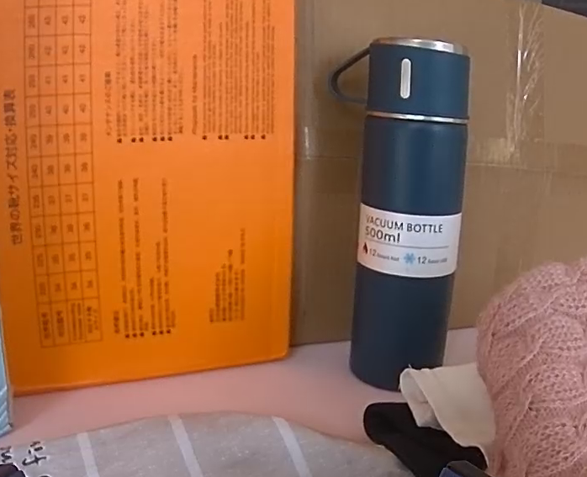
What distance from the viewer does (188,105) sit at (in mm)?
369

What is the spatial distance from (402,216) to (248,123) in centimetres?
11.0

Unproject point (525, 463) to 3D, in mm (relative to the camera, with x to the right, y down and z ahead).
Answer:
(80, 74, 193)

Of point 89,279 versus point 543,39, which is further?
point 543,39

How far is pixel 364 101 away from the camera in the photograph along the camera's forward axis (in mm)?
411

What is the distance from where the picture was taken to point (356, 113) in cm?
42.1

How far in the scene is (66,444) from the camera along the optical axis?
0.28m

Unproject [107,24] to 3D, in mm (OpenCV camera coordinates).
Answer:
(-104, -126, 339)

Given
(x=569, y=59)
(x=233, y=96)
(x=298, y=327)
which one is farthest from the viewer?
(x=569, y=59)

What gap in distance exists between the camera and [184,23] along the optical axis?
14.10 inches

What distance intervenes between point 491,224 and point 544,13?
18.6 cm

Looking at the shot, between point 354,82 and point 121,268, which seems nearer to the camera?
point 121,268

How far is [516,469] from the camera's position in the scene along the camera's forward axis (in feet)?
0.64

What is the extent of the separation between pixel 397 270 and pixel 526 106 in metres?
0.21

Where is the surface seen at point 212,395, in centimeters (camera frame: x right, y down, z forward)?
(-5.0, 9.7, 37.9)

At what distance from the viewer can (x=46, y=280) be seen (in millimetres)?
352

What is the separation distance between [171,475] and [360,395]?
0.15m

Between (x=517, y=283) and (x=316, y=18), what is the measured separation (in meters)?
0.24

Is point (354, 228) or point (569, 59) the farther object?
point (569, 59)

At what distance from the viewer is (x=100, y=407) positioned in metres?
0.35

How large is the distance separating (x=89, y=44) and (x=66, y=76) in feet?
0.07

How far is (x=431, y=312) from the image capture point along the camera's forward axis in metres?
0.39

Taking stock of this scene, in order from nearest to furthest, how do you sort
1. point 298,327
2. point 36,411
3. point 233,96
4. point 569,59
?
1. point 36,411
2. point 233,96
3. point 298,327
4. point 569,59
